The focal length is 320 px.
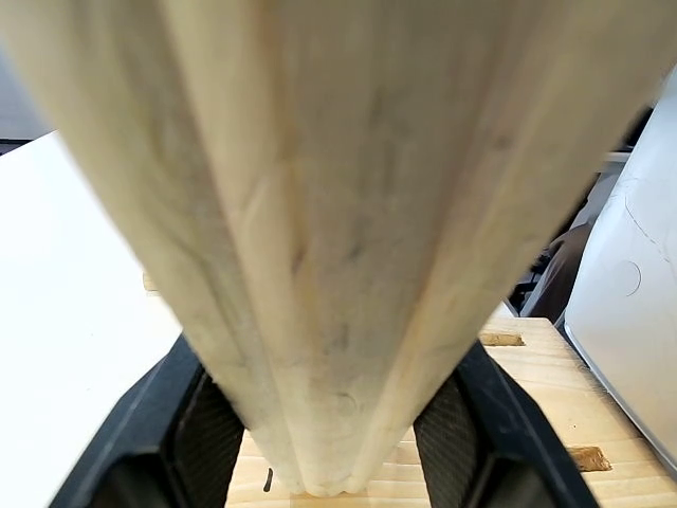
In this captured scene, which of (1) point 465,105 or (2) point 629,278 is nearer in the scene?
(1) point 465,105

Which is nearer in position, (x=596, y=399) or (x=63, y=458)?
(x=63, y=458)

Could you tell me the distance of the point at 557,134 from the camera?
40 millimetres

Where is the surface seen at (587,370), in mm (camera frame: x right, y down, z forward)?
(171, 64, 220)

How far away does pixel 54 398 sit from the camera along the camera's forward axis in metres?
0.175

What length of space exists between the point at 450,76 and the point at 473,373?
5.8 cm

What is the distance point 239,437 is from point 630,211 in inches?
9.13

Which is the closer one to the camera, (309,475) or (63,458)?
(309,475)

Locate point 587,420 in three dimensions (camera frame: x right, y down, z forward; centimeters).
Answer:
(14.8, 8.5, 19.1)

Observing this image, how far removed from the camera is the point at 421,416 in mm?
82

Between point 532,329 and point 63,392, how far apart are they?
12.31 inches

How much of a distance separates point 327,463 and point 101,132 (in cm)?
9.0

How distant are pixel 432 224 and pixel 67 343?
0.828ft

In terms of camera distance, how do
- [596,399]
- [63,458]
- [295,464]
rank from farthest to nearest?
[596,399] → [63,458] → [295,464]

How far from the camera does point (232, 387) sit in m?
0.064

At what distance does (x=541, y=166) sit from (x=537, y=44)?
0.014 meters

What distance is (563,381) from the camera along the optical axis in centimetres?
21.2

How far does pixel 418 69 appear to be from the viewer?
0.035m

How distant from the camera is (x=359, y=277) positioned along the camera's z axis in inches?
1.91

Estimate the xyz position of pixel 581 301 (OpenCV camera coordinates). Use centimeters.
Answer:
(16.2, 1.6, 21.5)

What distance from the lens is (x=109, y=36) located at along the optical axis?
0.101ft

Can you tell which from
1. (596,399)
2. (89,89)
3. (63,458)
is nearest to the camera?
(89,89)

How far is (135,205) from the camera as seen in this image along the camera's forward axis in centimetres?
4.0
